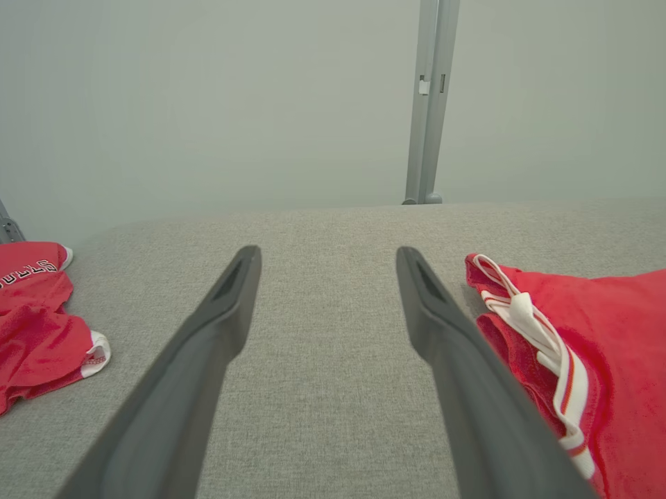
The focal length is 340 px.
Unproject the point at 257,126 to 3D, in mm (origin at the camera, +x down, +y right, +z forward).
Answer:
(-257, -158, 690)

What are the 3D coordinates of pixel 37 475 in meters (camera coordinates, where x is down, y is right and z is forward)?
(0.137, -0.178, 0.190)

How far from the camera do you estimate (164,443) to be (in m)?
0.06

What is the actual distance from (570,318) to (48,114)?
91.9cm

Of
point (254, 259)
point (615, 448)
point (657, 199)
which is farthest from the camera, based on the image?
point (657, 199)

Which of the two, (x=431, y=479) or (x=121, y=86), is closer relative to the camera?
(x=431, y=479)

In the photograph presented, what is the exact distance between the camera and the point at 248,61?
624 millimetres

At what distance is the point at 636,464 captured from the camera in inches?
6.59

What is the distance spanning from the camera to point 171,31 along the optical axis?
58.9 cm

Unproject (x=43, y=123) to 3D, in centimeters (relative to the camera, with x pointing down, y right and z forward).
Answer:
(-26.6, -61.0, 65.9)

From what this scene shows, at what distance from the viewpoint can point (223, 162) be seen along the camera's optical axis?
72.7cm

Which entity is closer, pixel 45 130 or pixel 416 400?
pixel 416 400

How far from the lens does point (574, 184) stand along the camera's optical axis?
806 millimetres

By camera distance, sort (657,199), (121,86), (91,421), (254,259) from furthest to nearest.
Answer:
1. (121,86)
2. (657,199)
3. (91,421)
4. (254,259)

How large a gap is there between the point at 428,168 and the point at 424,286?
0.73m

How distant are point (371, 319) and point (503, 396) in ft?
0.73

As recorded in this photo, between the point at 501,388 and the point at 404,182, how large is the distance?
2.437 feet

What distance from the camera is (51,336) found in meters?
0.26

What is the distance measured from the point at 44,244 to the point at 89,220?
492mm

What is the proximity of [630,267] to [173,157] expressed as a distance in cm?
77.7

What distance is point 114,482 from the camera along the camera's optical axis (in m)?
0.05

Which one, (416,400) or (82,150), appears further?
(82,150)

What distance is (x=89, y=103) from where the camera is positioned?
64.5 cm
